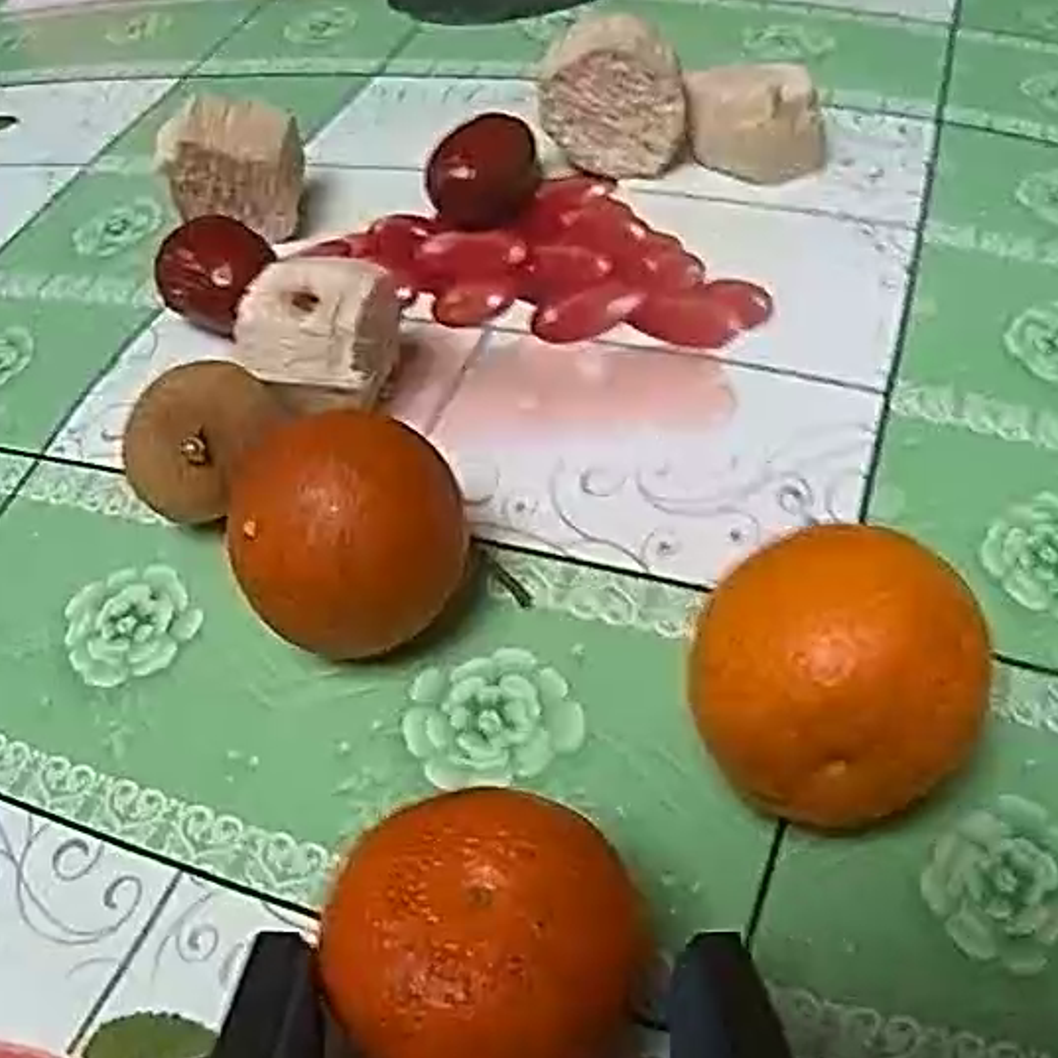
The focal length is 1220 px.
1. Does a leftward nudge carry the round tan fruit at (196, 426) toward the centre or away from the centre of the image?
Away from the centre
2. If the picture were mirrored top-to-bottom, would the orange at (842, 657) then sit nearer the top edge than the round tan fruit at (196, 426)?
Yes
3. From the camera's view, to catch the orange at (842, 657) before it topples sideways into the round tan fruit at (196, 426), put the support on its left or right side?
Left
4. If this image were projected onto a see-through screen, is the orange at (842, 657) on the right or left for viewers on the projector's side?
Right
